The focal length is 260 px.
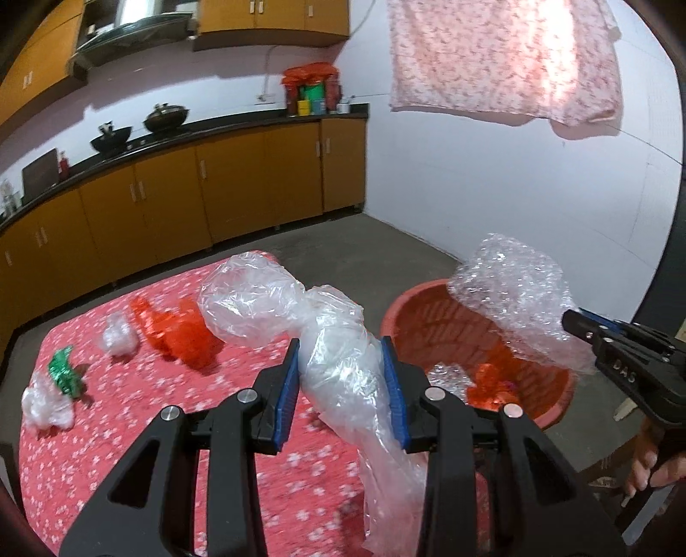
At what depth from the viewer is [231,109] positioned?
1582 millimetres

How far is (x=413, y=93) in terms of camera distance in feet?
3.968

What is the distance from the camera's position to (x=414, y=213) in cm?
160.9

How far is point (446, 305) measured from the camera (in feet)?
1.362

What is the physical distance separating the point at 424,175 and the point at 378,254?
1.807ft

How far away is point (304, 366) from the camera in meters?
0.101

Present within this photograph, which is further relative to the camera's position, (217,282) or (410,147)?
(410,147)

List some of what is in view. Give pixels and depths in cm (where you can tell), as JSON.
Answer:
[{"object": "green wrapper", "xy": [64, 373]}, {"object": "red plastic bag", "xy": [180, 330], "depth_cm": 23.9}, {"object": "clear plastic bag", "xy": [275, 300]}, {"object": "white wad", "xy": [43, 407]}, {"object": "basin", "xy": [412, 317], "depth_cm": 39.1}, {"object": "pink flowered cloth", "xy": [506, 56]}]

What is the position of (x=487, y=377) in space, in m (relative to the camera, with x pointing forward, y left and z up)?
(0.338, -0.221, -0.151)

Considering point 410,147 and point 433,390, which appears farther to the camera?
point 410,147

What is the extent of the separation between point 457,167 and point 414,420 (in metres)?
1.433

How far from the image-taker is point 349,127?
1.616m

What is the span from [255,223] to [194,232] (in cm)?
40.3

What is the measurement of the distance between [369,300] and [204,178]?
1135 millimetres

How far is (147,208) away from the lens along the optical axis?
45.72 inches

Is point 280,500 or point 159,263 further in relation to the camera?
point 159,263

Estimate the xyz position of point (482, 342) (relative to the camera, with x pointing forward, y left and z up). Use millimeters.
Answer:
(424, -256, -117)

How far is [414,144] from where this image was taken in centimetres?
140.0
